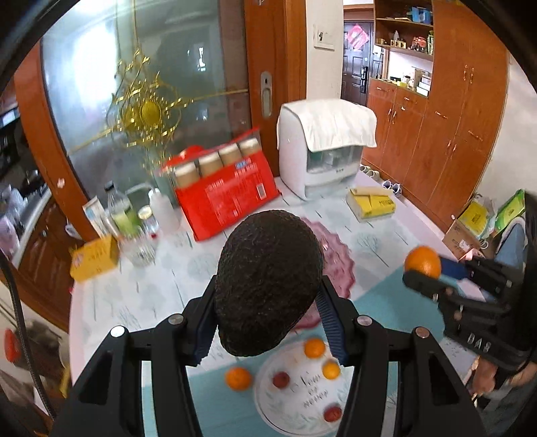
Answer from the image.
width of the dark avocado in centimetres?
Approximately 4.9 cm.
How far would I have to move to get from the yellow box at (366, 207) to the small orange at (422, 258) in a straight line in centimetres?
Approximately 43.7 cm.
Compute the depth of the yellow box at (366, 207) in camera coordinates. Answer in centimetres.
Approximately 54.3 cm.
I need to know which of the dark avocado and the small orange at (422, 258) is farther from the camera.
The small orange.
